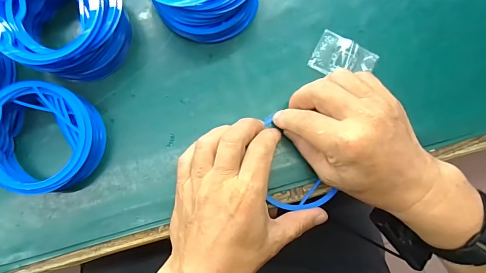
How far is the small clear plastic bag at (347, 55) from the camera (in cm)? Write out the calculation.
Edge pixels: (317, 43), (372, 71)
True span ~ 5.9 cm
Span in pixels = sqrt((372 - 317)**2 + (71 - 43)**2) = 62 px
Focal length ~ 350 px
Distance = focal length * true span / span in pixels = 350 * 5.9 / 62 = 33.3 cm
